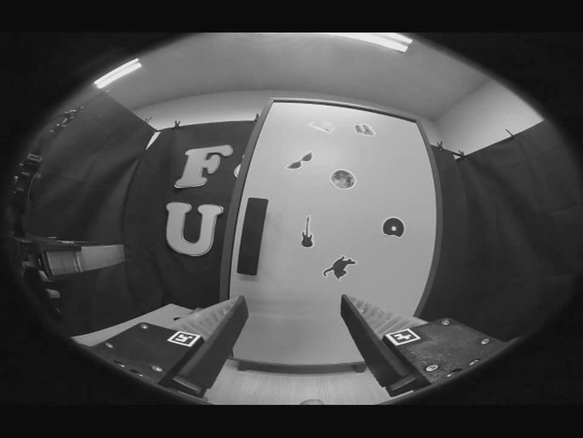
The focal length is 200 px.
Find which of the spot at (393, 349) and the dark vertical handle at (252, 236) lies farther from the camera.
The dark vertical handle at (252, 236).
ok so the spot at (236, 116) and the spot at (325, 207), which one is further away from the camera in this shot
The spot at (236, 116).
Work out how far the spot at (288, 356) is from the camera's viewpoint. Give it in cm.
27.4 centimetres.
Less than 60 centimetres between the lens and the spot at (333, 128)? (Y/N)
Y.
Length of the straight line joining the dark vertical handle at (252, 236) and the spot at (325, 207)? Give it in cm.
12.6 centimetres.
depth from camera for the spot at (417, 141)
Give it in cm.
31.4 centimetres.
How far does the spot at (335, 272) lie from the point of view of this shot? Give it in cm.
28.9 centimetres.
